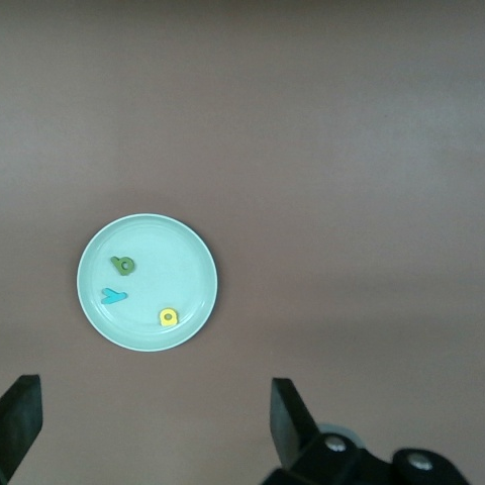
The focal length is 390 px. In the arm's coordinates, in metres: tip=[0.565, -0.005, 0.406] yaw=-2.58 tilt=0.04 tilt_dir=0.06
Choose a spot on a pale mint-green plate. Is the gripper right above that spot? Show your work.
Pale mint-green plate: at (193, 258)
Going straight down, the gripper lands at: (184, 258)
Gap right in the image ~ 0.012 m
Gap up in the image ~ 0.001 m
Image right, in the arm's axes = (cos(yaw), sin(yaw)) = (cos(-2.58), sin(-2.58)) = (-0.846, -0.533)
Image up, in the arm's axes = (-sin(yaw), cos(yaw)) = (0.533, -0.846)
Move = gap right * image right + gap up * image up = 0.012 * (-0.846, -0.533) + 0.001 * (0.533, -0.846) = (-0.010, -0.007) m
New position = tip + move = (0.565, -0.005) + (-0.010, -0.007) = (0.555, -0.012) m
Length of the move = sqrt((-0.010)**2 + (-0.007)**2) = 0.012 m
Lined up (within 0.02 m)? 0.012 < 0.02, so yes
